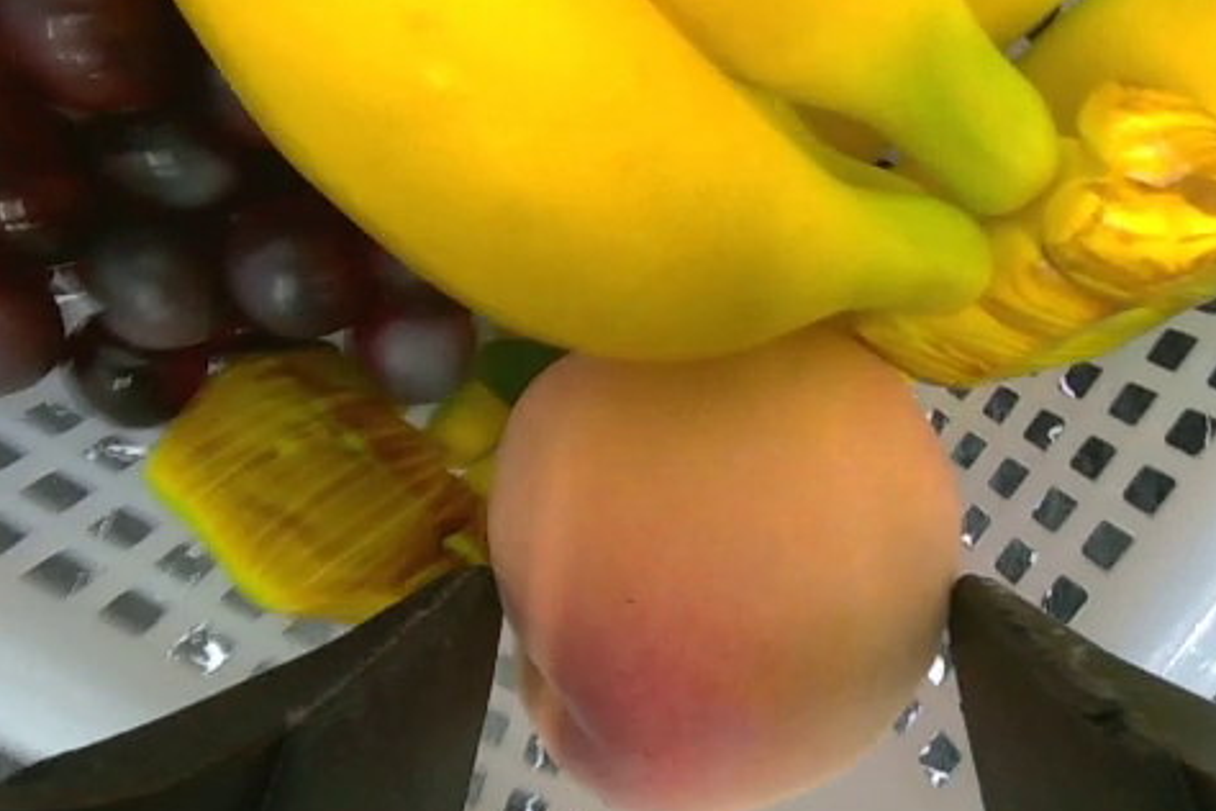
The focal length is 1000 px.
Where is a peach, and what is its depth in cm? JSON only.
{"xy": [724, 542], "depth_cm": 12.1}
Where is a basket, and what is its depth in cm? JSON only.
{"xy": [1163, 486], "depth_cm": 14.5}
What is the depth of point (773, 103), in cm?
11.2
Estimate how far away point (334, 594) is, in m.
0.14
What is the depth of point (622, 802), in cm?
13.3
